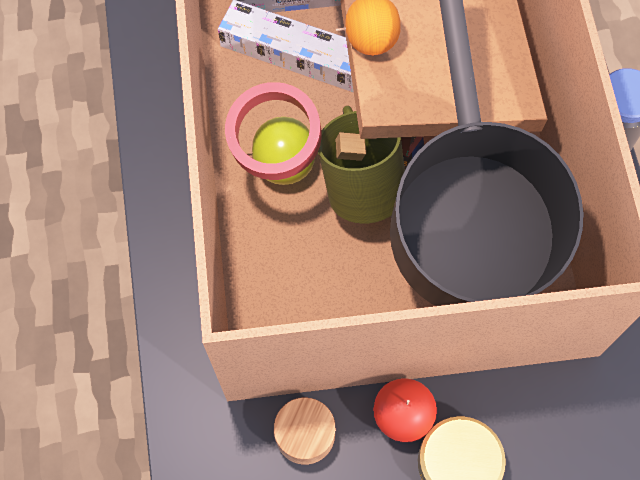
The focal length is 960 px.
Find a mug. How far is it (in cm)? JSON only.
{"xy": [361, 185], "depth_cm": 97.4}
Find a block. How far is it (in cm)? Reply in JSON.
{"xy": [350, 146], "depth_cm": 100.7}
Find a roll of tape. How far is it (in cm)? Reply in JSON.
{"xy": [253, 100], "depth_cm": 98.1}
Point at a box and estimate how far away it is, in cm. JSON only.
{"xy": [286, 44], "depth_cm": 112.8}
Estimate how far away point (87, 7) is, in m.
2.024
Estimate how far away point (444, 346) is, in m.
0.911
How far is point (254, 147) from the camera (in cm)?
105.6
